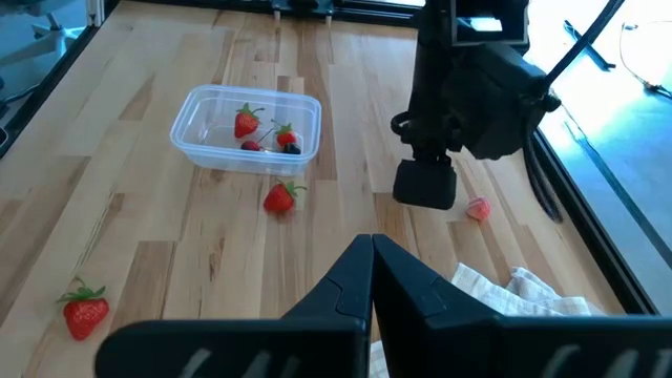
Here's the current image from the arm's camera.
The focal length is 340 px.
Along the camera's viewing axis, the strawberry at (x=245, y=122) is 47.1 cm out.
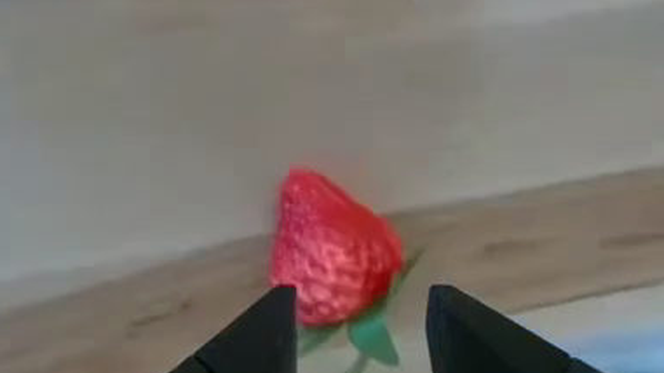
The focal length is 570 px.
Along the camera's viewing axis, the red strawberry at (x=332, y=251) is 12.5 cm out.
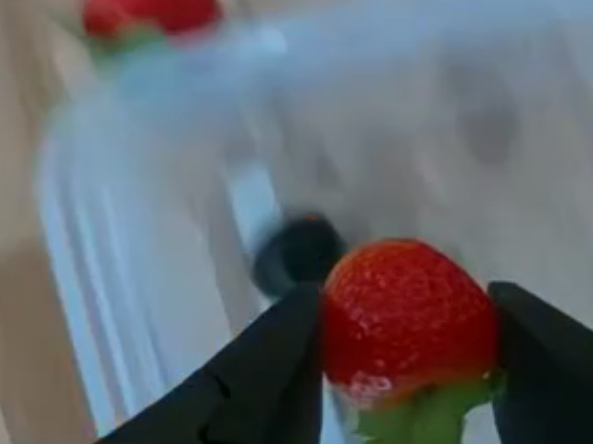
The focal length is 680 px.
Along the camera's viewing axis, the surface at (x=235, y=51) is 18.8 cm out.
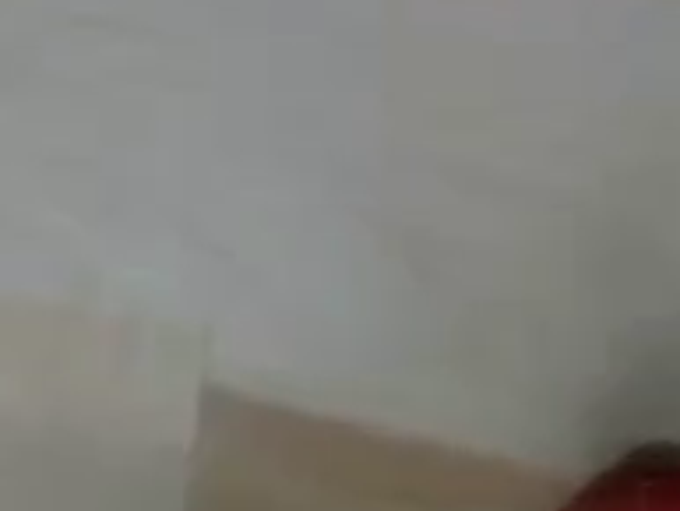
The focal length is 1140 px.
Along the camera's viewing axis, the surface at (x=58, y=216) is 13.7 cm out.
